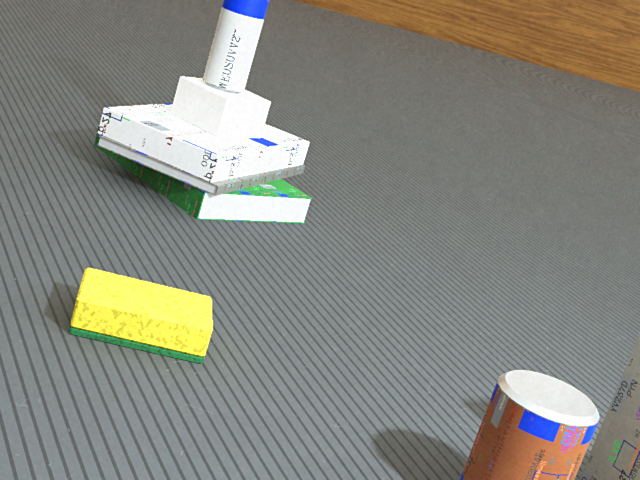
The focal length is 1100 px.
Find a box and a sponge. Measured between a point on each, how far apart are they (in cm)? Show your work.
Box: at (199, 144), depth ≈ 127.1 cm
Sponge: at (142, 316), depth ≈ 88.8 cm
Difference in the image plane ≈ 17.2 cm
Depth difference = 127.1 - 88.8 = 38.3 cm
Distance = √(difference in the image plane² + depth difference²) = √(17.2² + 38.3²) = 42.0 cm
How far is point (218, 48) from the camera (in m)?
1.336
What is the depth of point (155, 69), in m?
2.044
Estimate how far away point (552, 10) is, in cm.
454.5
